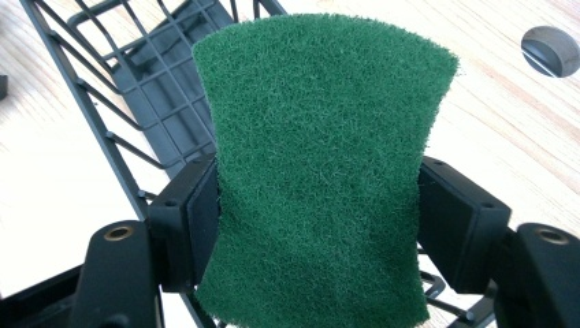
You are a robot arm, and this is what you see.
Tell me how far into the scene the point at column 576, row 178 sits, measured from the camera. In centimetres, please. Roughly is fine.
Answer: 22cm
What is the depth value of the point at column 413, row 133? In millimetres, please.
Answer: 81mm
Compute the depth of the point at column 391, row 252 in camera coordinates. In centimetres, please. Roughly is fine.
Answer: 8cm
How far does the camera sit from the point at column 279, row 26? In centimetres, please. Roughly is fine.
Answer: 8cm
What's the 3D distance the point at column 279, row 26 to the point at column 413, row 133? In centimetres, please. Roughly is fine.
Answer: 5cm
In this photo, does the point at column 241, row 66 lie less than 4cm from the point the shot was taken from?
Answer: no
